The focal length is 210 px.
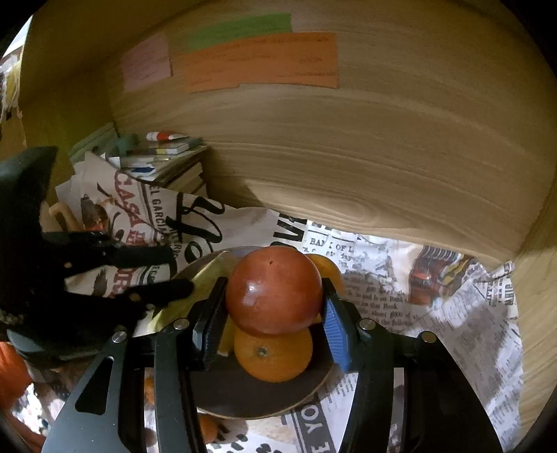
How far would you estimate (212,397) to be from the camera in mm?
140

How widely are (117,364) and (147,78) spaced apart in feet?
1.293

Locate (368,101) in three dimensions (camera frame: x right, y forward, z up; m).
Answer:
(0.097, 0.174, 0.131)

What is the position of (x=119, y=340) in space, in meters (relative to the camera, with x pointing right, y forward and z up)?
(-0.061, 0.061, -0.043)

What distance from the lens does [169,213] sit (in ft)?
0.845

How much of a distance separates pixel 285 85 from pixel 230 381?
304 mm

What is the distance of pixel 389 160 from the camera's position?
0.204 metres

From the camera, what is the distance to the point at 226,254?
0.584 feet

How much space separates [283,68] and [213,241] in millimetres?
250

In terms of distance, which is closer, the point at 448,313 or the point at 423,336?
the point at 423,336

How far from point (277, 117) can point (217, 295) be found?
0.213 meters

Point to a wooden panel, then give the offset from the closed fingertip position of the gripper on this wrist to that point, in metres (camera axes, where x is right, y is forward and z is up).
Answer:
(348, 157), offset (0.085, 0.096, 0.121)

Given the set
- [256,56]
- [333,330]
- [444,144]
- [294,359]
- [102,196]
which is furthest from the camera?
[102,196]

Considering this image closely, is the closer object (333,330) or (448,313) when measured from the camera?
(333,330)

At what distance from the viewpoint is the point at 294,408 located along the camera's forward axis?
0.140 m

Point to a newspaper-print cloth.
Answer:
[453,314]

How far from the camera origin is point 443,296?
0.692 feet

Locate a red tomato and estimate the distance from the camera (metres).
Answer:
[274,291], 0.093 metres

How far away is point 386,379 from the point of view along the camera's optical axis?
0.048 m

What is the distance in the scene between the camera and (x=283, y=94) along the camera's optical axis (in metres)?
0.207
